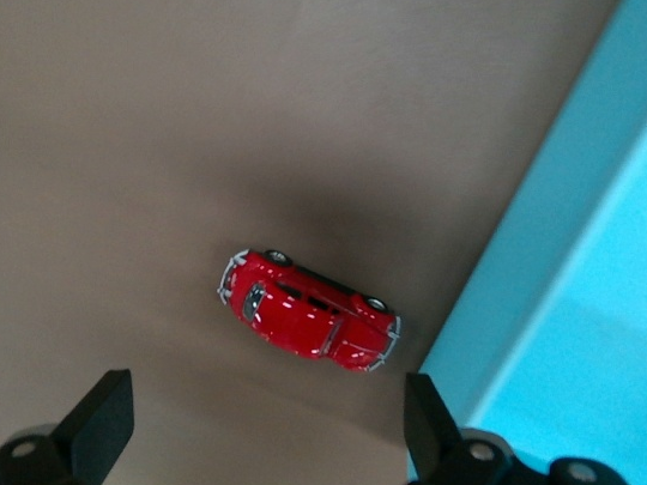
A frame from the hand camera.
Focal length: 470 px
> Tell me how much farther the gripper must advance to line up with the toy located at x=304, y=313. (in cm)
10.1
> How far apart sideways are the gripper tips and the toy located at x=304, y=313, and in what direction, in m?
0.012 right
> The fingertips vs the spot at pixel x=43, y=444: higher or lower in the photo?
higher
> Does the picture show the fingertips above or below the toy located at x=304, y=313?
below
